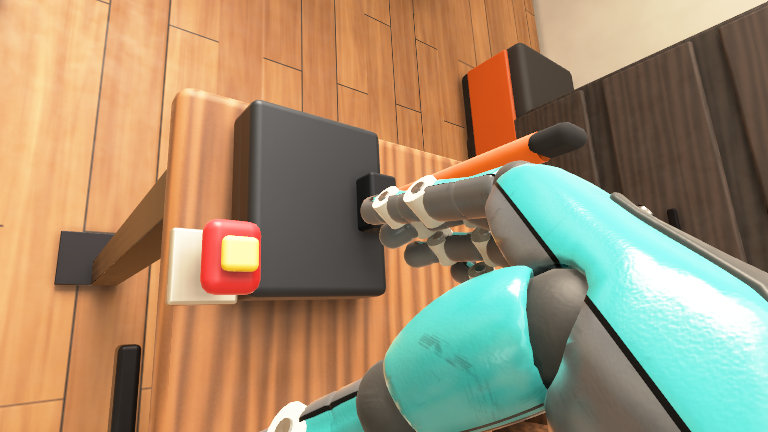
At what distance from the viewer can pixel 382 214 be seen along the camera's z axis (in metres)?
0.13

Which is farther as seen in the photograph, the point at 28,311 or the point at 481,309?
the point at 28,311

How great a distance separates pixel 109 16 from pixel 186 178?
0.97 meters

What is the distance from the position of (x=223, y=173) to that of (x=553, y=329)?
35.2cm

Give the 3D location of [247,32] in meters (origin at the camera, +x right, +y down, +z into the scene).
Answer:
(-0.405, -0.544, 1.268)

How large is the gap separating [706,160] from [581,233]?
1.35 meters

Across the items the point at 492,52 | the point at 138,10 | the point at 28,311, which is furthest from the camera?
the point at 492,52

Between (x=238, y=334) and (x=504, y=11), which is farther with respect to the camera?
(x=504, y=11)

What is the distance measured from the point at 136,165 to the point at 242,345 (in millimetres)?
839

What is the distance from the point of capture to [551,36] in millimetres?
2402

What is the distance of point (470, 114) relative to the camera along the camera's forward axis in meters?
1.81

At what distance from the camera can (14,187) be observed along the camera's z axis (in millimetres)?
855

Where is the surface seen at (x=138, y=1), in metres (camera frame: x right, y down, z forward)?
(-0.625, -0.546, 1.088)

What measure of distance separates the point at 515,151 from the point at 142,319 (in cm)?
95.1

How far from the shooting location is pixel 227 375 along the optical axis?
0.33 metres

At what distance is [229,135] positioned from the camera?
14.74 inches

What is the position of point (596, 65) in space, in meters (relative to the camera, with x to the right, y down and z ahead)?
(1.083, -0.767, 2.179)

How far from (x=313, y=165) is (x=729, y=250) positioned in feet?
3.82

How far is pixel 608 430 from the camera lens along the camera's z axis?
45 mm

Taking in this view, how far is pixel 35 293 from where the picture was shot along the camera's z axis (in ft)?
2.76

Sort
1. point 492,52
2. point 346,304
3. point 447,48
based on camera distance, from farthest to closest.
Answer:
point 492,52 > point 447,48 > point 346,304

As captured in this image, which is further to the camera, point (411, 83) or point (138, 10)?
point (411, 83)

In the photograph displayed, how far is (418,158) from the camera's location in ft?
1.71
